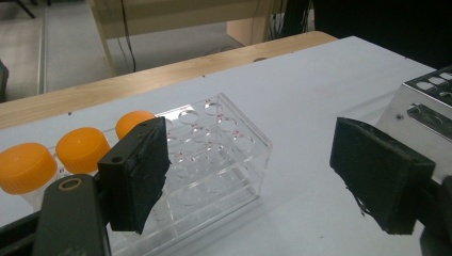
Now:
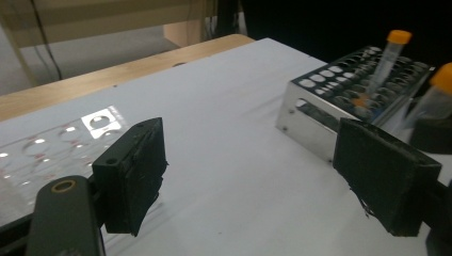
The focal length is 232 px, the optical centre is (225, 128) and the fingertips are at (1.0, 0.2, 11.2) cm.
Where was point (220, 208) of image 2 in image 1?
[319, 209]
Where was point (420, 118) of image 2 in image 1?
out of view
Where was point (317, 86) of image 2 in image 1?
[439, 91]
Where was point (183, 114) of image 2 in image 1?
[272, 110]
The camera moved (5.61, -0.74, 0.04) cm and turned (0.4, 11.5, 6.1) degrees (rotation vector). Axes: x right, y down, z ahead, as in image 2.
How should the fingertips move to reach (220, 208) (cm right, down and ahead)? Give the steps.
Match in image 1: (319, 209)
Lens distortion: small
With the camera's turn undone = (319, 209) rotated by (-0.4, -11.5, -6.1) degrees = (276, 198)
Parallax in x = 276 − 220 = 56 px
Pixels from centre = 276 − 225 = 51 px
Depth = (focal length × move right − pixels from centre × move ahead) / parallax = (232 × 5.61 − 51 × 0.04) / 56 = (1301.52 − 2.04) / 56 = 1299.48 / 56 = 23.2 cm
Right of the camera = (x − centre x) × depth / focal length = (220 − 225) × 23.2 / 232 = -0.5 cm
Down from the camera = (y − centre y) × depth / focal length = (208 − 128) × 23.2 / 232 = 8.0 cm
From the fingertips = (right, down, depth) − fingertips = (-0.5, 8.0, 23.2) − (1.0, 0.2, 11.2) = (-1.5, 7.8, 12.0) cm
Would closing now pinch that exact spot? no
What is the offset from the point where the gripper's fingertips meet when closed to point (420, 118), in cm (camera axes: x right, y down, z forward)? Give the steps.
Match in image 1: out of view, so can't triangulate
Depth by eye ≈ 14.0 cm
Right of the camera = (x − centre x) × depth / focal length = (420 − 225) × 14.0 / 232 = 11.8 cm
Down from the camera = (y − centre y) × depth / focal length = (118 − 128) × 14.0 / 232 = -0.6 cm
From the fingertips = (right, down, depth) − fingertips = (11.8, -0.6, 14.0) − (1.0, 0.2, 11.2) = (10.8, -0.8, 2.8) cm
Would closing now pinch that exact spot? no
